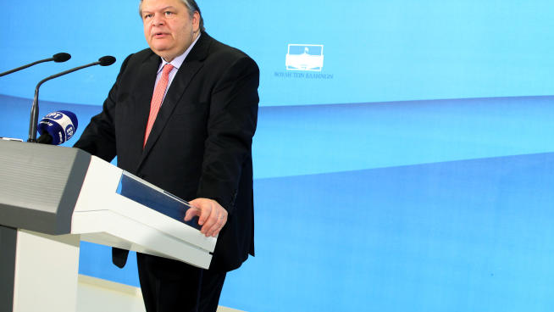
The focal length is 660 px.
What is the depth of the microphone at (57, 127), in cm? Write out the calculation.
Edges: (37, 127), (77, 127)
Physical span across the line of sight ≈ 7.8 cm
Apparent span = 77 - 37 = 40 px
Distance from the camera = focal length × physical span / apparent span = 660 × 7.8 / 40 = 128.7 cm
